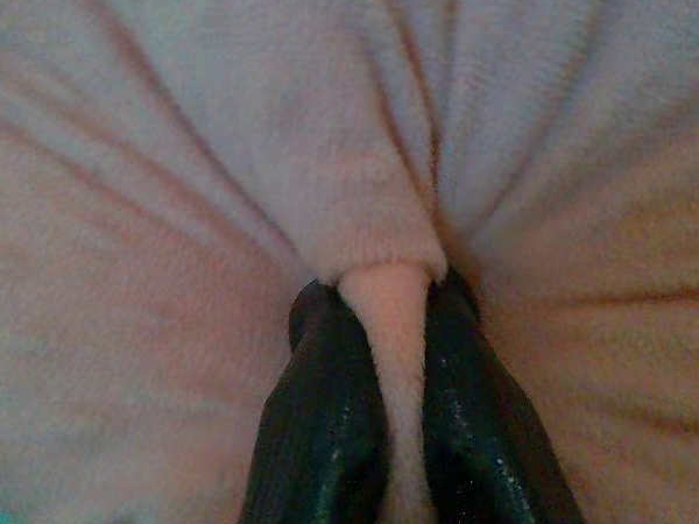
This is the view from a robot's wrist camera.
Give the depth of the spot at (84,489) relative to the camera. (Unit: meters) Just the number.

0.087

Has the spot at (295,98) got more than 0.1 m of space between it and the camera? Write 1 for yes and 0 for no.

0

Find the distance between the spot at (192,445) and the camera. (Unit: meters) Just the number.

0.089

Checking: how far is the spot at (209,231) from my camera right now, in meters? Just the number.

0.095

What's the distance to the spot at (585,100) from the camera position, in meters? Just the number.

0.073

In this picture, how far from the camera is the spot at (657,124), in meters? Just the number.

0.071

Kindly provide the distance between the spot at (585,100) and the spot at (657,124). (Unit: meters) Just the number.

0.011

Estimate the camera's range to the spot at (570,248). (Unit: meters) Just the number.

0.083

